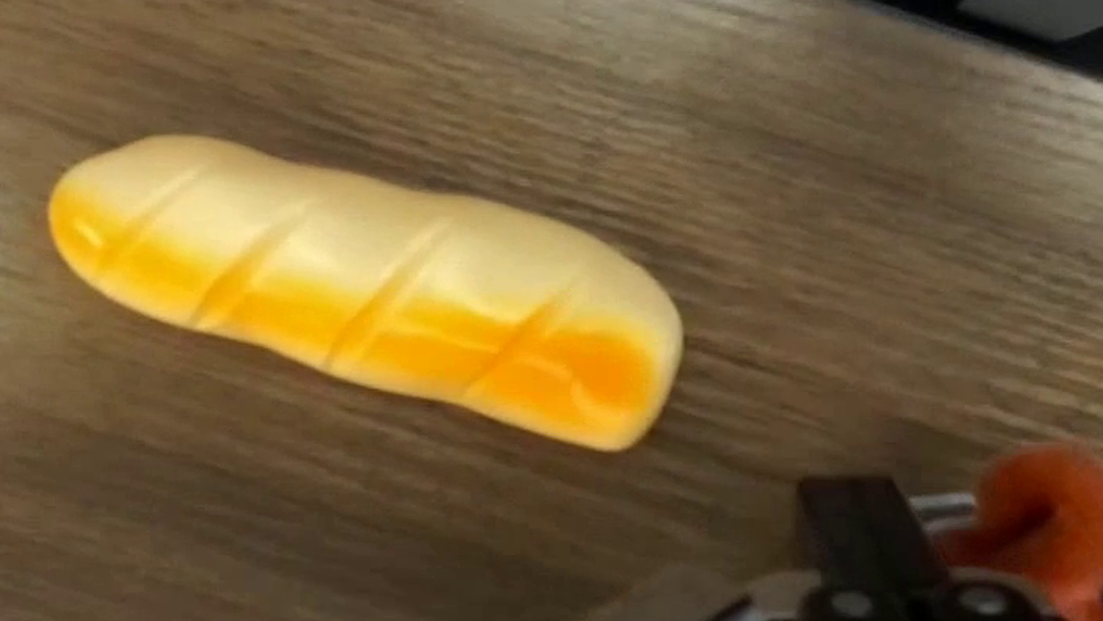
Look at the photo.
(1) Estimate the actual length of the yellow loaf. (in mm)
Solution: 101
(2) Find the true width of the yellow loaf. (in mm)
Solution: 32
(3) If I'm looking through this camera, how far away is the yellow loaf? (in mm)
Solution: 176
